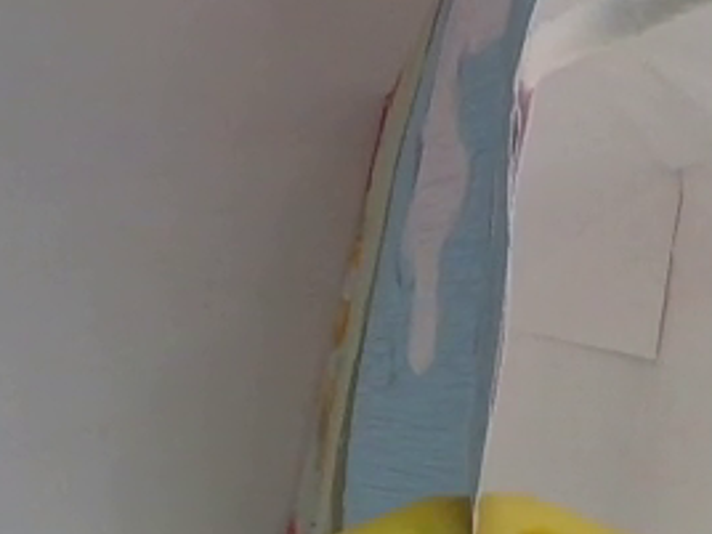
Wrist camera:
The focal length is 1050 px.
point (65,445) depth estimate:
13.1 inches.
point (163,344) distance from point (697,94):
7.2 inches.
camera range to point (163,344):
13.4 inches.
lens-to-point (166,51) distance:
13.7 inches.
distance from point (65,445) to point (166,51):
5.0 inches.
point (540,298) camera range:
13.1 inches.
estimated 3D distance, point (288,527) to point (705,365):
5.6 inches.
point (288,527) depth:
13.3 inches.
